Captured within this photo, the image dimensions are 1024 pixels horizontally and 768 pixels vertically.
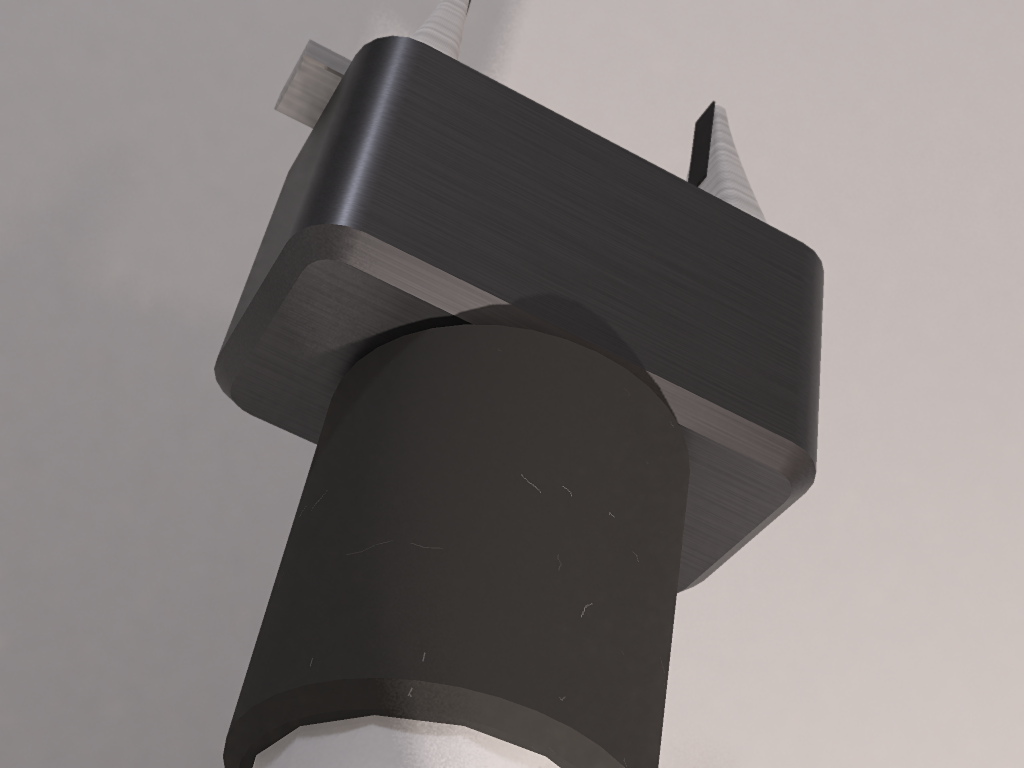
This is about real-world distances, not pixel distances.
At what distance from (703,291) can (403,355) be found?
6.3 cm

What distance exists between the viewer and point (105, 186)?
1.825 feet

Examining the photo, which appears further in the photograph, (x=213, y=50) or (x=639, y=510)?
(x=213, y=50)

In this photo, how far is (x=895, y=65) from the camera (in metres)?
0.591

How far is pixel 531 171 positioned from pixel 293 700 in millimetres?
113

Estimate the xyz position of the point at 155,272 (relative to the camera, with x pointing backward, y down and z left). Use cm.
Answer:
(-53.0, -3.6, 11.4)

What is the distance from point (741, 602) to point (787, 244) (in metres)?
0.148

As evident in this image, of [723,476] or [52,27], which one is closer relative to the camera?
[723,476]

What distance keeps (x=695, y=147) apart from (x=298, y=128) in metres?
0.228

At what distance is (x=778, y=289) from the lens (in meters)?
0.316

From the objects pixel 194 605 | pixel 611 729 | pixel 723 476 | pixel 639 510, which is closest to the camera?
pixel 611 729

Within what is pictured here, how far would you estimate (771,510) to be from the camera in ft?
0.989

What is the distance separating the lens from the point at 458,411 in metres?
0.261

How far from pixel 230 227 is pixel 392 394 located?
288 millimetres

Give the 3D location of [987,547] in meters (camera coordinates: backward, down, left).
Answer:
(-0.456, 0.045, -0.131)

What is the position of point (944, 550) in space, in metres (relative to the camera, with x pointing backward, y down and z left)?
(-0.456, 0.046, -0.119)

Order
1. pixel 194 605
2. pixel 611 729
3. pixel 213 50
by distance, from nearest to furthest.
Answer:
1. pixel 611 729
2. pixel 194 605
3. pixel 213 50

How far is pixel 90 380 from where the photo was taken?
0.501 metres

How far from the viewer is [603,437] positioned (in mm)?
264

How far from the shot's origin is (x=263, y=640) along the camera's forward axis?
0.822 ft

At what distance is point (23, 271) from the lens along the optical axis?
531 mm

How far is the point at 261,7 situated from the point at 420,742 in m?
0.443
